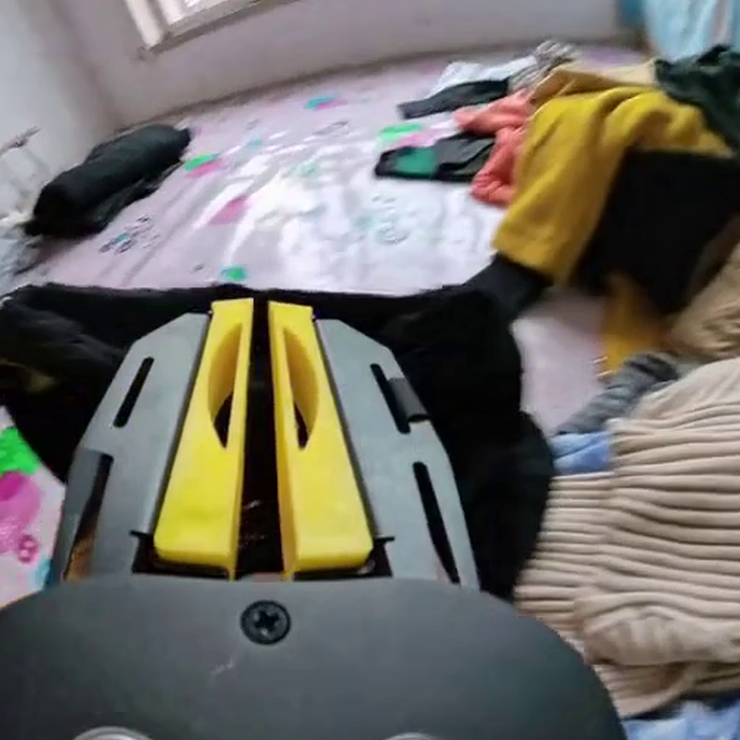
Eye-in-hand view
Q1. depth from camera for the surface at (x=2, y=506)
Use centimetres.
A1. 52.8 centimetres.

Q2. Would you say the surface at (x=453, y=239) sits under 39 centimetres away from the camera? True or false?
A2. False.

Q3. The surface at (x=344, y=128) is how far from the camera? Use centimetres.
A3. 124.9 centimetres.

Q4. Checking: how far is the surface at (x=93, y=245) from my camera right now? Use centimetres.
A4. 112.4 centimetres.

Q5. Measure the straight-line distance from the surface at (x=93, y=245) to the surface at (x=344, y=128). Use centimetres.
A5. 95.8 centimetres.

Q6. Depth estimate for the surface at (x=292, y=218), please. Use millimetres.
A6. 943 millimetres.

